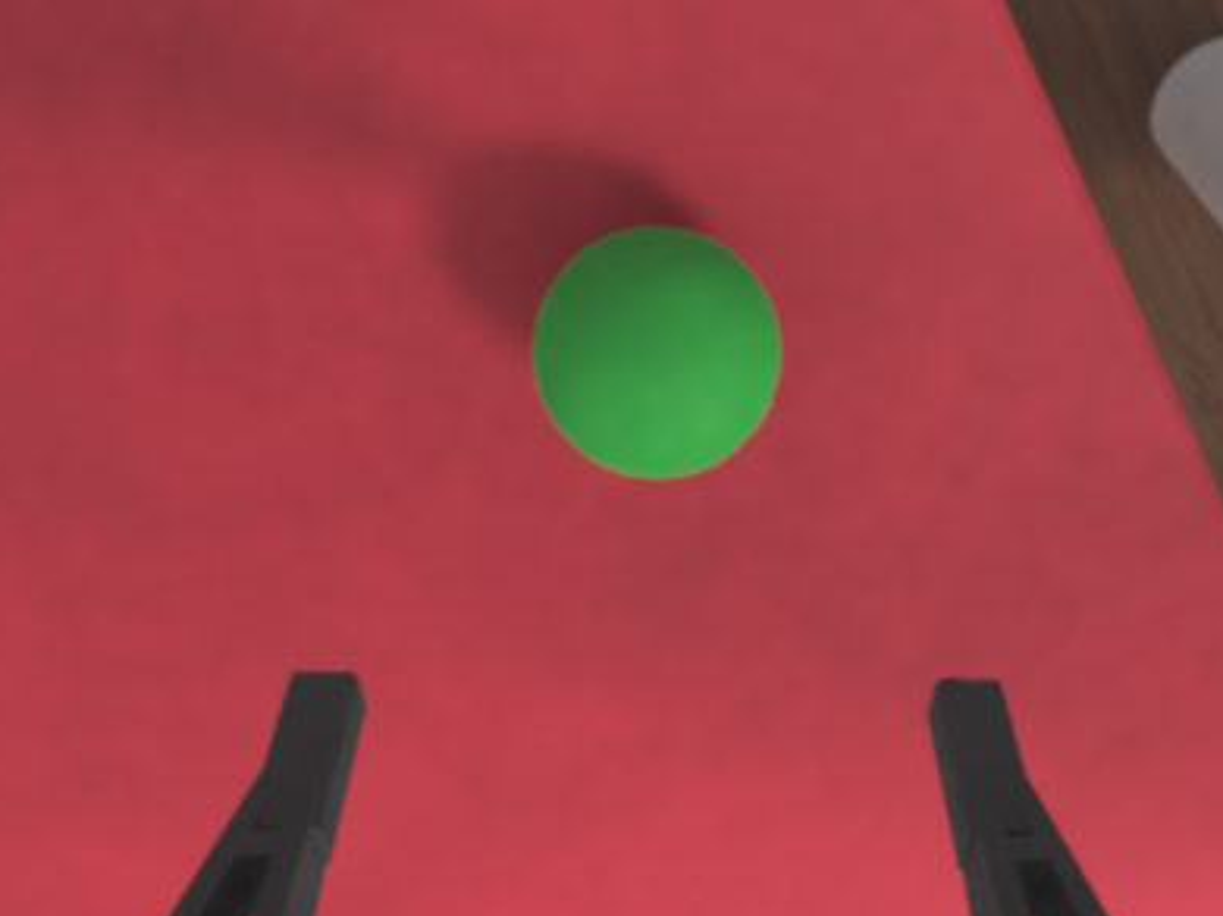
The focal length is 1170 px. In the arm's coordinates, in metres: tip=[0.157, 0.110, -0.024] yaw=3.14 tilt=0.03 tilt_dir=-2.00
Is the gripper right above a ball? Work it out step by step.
Ball: pixel (656, 352)
Going straight down, the gripper lands at: (647, 430)
Error right in the picture: about 0.001 m
Error up in the picture: about 0.013 m
Picture right, in the arm's axes = (cos(yaw), sin(yaw)) = (cos(3.14), sin(3.14)) = (-1.000, 0.002)
Picture up, in the arm's axes = (-sin(yaw), cos(yaw)) = (-0.002, -1.000)
Move = error right * picture right + error up * picture up = 0.001 * (-1.000, 0.002) + 0.013 * (-0.002, -1.000) = (-0.001, -0.013) m
Target = tip + move = (0.157, 0.110) + (-0.001, -0.013) = (0.156, 0.097) m
Length of the move = sqrt((-0.001)^2 + (-0.013)^2) = 0.013 m
Lined up (within 0.02 m)? 0.013 < 0.02, so yes
